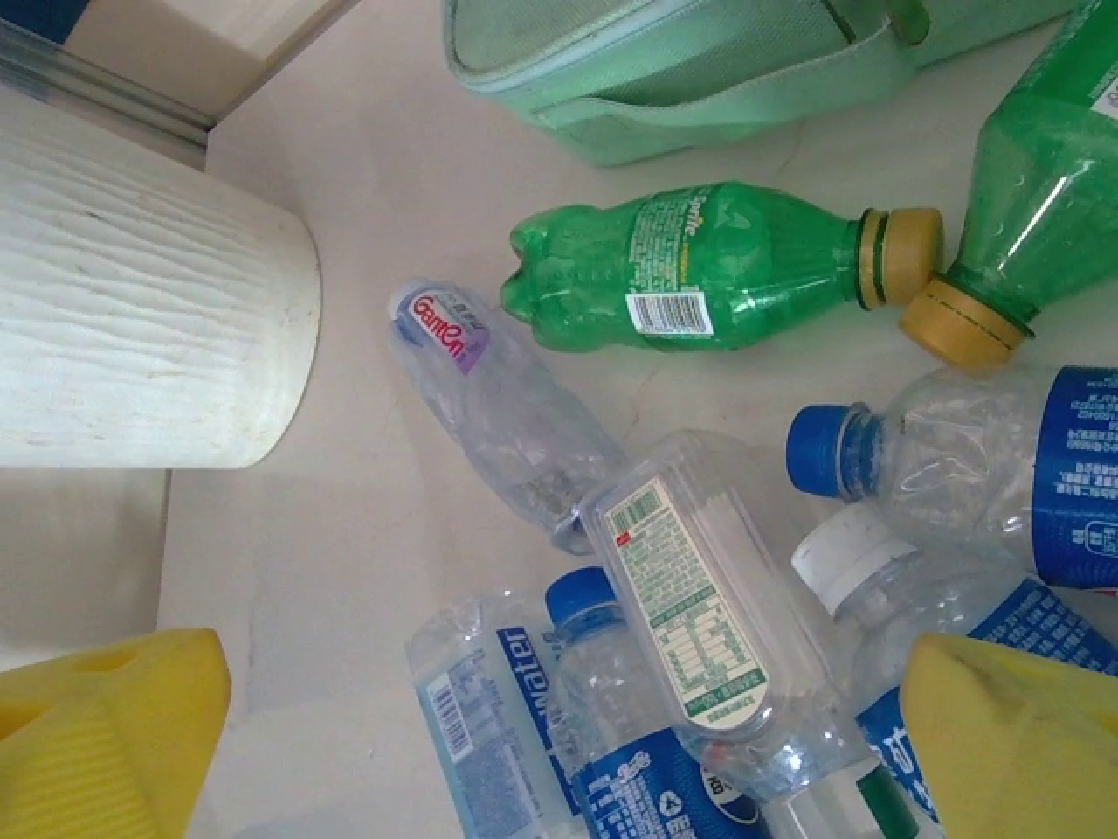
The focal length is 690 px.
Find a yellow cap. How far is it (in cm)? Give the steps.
Position in the image: (956, 327)
Edges: (914, 299), (1007, 361)
Apparent size = √((1007 − 914)² + (361 − 299)²) = 112 px
Real size ≈ 2.9 cm
Depth = focal length × real size / apparent size = 690 × 2.9 / 112 = 17.9 cm
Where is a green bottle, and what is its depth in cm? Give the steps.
Position in the image: (717, 266)
Edges: (519, 268), (936, 263)
Apparent size = √((936 − 519)² + (268 − 263)²) = 417 px
Real size ≈ 14.9 cm
Depth = focal length × real size / apparent size = 690 × 14.9 / 417 = 24.7 cm
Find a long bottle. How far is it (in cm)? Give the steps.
Position in the image: (996, 464)
Edges: (952, 371), (952, 549)
Apparent size = 549 − 371 = 178 px
Real size ≈ 4.7 cm
Depth = focal length × real size / apparent size = 690 × 4.7 / 178 = 18.2 cm
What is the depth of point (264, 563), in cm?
51.9
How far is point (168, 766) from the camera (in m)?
0.082
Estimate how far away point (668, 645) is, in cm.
21.5
